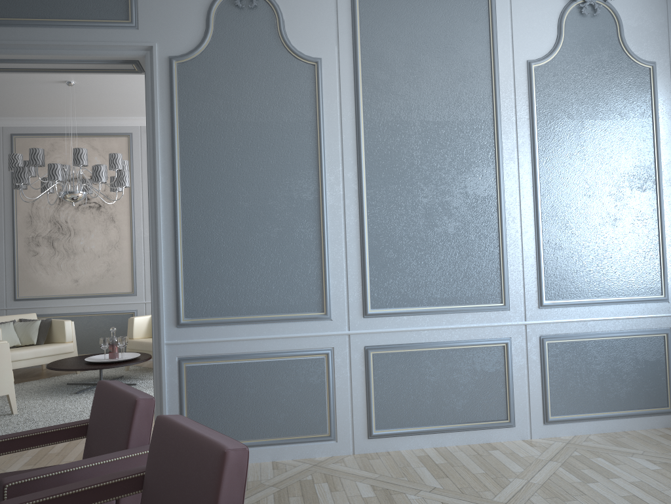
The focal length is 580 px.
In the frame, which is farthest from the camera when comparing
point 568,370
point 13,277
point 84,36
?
point 13,277

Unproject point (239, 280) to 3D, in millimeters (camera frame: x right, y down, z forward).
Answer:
(-515, 207, 3119)

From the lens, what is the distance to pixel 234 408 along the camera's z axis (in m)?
3.09

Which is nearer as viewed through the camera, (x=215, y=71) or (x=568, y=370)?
(x=215, y=71)

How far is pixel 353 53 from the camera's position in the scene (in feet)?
10.7

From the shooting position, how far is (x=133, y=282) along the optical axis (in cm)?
654

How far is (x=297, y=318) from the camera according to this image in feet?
10.3

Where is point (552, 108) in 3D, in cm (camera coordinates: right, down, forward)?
(127, -78, 340)

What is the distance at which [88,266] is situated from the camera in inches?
255

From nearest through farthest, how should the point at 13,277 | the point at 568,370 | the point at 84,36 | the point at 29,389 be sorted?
the point at 84,36, the point at 568,370, the point at 29,389, the point at 13,277

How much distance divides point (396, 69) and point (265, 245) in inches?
48.6

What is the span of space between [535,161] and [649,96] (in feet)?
2.78

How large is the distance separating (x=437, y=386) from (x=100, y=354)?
12.1ft

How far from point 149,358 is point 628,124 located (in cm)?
426

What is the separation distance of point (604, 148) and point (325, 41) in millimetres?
1751

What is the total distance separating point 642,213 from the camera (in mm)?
3461

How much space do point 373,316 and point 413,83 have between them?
133 cm

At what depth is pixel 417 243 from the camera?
326cm

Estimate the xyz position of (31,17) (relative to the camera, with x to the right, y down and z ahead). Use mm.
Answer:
(-1578, -1164, 3019)

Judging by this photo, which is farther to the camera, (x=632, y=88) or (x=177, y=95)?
(x=632, y=88)

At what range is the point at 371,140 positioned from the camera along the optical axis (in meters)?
3.25

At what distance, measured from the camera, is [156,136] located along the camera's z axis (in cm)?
308

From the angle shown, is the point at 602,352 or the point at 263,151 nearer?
the point at 263,151
